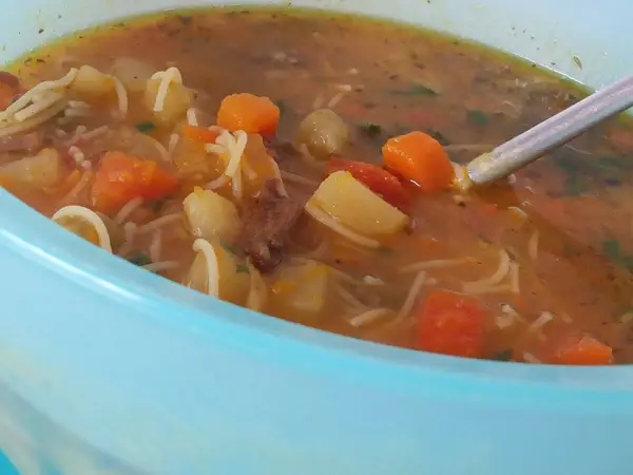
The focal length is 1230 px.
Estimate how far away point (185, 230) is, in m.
0.308
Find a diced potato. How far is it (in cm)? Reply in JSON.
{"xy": [358, 206], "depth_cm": 31.2}
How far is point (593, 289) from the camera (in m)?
0.318
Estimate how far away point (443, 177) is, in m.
0.341
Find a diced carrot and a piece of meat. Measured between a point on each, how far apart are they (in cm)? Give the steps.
Diced carrot: pixel (129, 182), depth: about 31.2 cm
Piece of meat: pixel (268, 226), depth: about 30.0 cm
Difference in the image plane: about 3.8 cm
Depth difference = 31.2 - 30.0 = 1.2 cm
Straight-line distance = sqrt(difference in the image plane^2 + depth difference^2) = sqrt(3.8^2 + 1.2^2) = 4.0 cm
